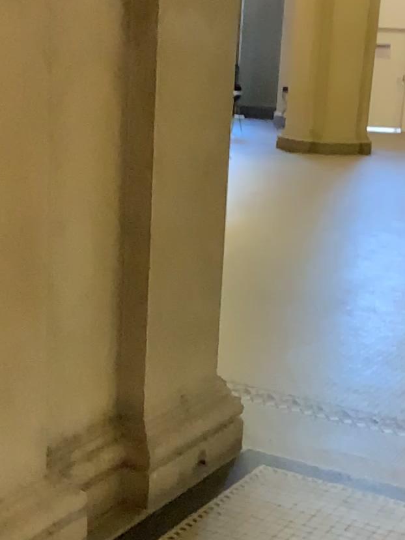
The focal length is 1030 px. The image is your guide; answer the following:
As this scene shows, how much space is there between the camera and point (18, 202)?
2857mm

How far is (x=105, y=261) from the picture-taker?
3373 millimetres

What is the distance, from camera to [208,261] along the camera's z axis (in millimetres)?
3859

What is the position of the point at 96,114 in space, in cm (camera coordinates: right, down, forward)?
(-33, -47, 324)

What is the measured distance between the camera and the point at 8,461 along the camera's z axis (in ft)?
9.68

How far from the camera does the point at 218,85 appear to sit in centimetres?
367

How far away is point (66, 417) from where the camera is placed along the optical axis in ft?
10.6

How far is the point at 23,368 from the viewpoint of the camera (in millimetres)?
2979

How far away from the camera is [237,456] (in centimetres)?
398

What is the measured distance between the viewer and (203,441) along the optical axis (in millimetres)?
3824
